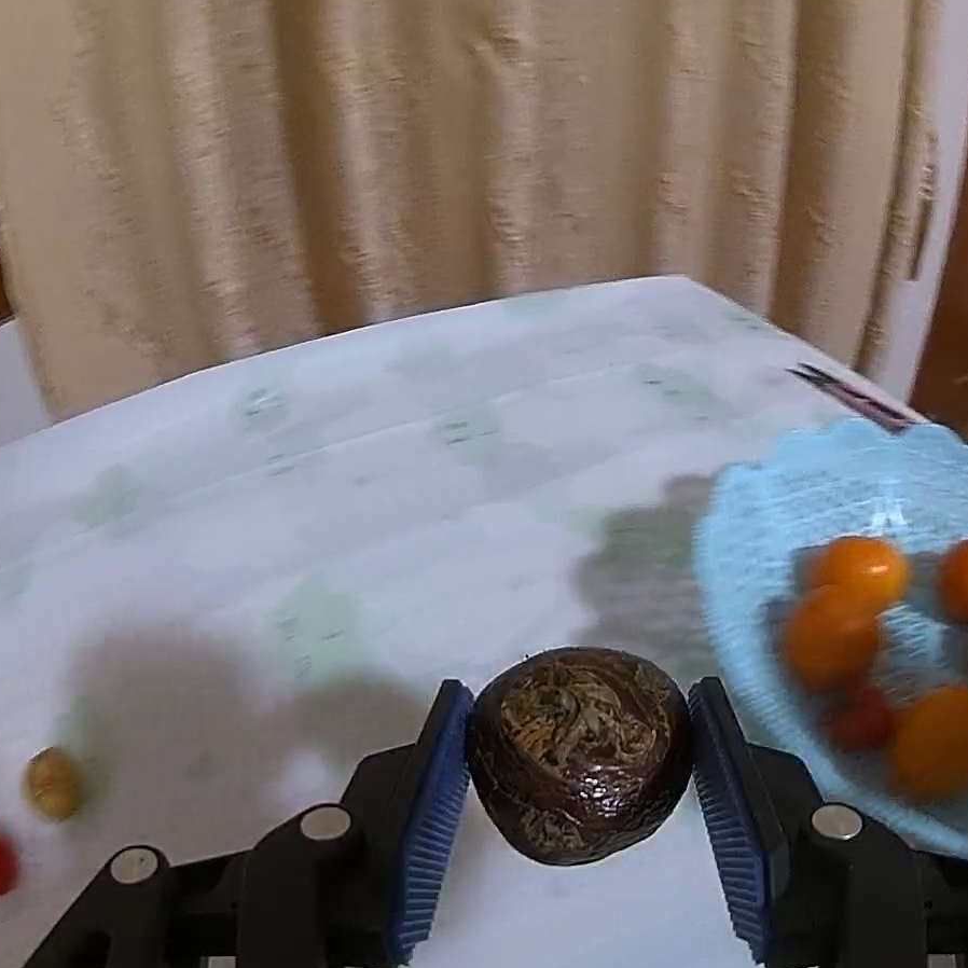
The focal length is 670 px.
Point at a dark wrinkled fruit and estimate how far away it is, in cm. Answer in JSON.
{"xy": [578, 742], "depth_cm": 10.1}
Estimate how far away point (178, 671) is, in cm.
24.3
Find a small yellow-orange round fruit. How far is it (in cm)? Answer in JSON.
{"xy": [835, 631], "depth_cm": 22.4}
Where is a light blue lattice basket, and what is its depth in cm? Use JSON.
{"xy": [925, 489], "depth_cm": 29.1}
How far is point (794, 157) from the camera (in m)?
0.784
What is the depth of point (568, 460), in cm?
35.6
